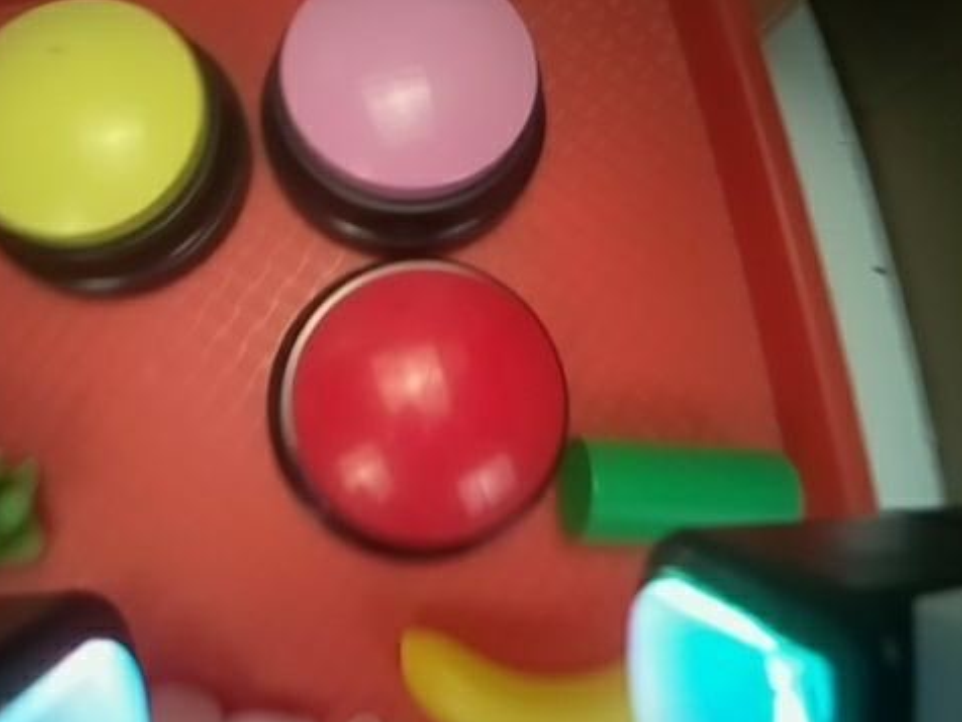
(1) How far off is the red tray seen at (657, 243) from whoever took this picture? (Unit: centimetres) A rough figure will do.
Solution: roughly 21cm
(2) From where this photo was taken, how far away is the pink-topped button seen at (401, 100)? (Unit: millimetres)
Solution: roughly 171mm
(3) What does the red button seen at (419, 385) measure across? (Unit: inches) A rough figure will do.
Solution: roughly 3in
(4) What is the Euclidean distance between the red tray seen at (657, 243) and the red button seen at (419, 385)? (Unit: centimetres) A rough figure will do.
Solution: roughly 10cm
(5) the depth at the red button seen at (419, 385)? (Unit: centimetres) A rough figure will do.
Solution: roughly 16cm
